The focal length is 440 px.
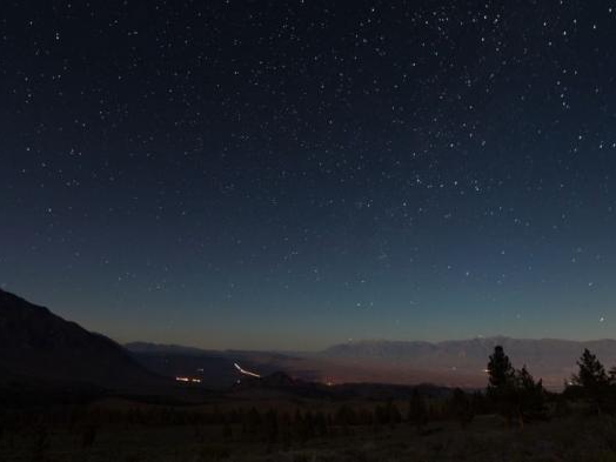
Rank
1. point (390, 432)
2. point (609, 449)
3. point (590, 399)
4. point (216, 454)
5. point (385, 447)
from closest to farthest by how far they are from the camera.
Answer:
1. point (609, 449)
2. point (385, 447)
3. point (216, 454)
4. point (590, 399)
5. point (390, 432)

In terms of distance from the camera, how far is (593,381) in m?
44.7

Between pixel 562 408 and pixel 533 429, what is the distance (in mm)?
27002

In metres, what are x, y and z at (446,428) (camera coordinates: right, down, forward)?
(18.70, 26.86, 60.56)

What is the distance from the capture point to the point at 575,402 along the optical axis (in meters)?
60.8

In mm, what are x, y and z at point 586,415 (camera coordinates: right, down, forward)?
(26333, 17515, 42894)

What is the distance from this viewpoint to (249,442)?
254ft

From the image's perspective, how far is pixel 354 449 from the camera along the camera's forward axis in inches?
1029

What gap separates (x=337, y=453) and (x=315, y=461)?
523 cm

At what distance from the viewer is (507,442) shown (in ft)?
67.0

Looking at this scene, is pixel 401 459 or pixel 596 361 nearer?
pixel 401 459

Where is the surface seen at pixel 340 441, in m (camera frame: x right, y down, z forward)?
(4.10, 27.24, 56.99)

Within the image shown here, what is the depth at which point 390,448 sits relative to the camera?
84.7 feet

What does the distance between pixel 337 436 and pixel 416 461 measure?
60155 mm

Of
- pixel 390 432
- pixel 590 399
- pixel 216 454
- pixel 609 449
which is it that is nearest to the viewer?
pixel 609 449

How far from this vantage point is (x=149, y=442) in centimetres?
7505

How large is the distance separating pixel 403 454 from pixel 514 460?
753 cm

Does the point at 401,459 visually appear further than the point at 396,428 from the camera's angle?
No

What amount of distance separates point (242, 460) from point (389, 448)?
8.64 metres

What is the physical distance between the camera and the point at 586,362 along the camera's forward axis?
4953 centimetres

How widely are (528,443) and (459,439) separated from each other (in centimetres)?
708

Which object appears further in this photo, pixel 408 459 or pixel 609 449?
pixel 408 459

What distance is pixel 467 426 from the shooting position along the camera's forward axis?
57194mm
